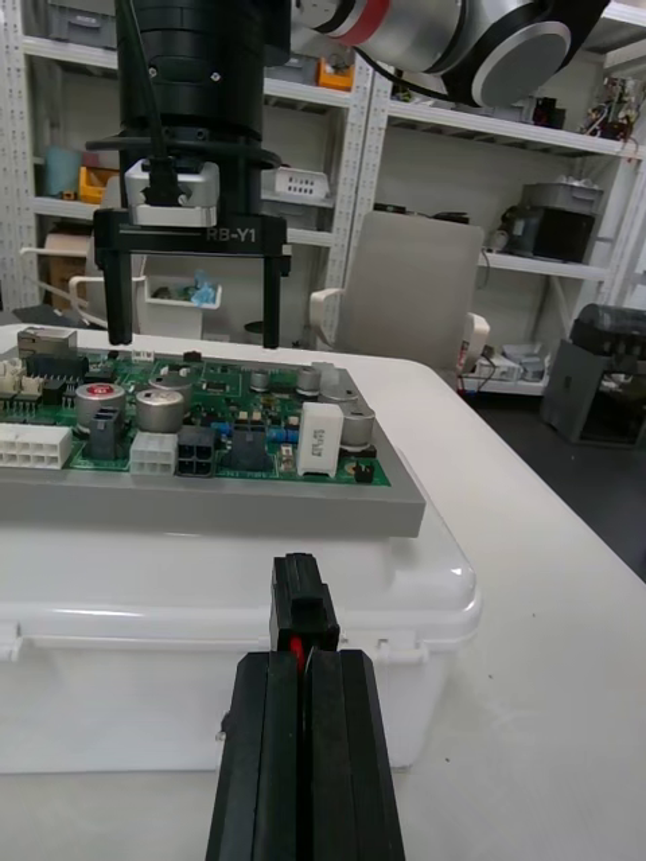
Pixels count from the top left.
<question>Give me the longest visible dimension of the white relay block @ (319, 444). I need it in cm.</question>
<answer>2.4</answer>
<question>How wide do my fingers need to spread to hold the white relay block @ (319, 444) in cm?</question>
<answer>1.4</answer>
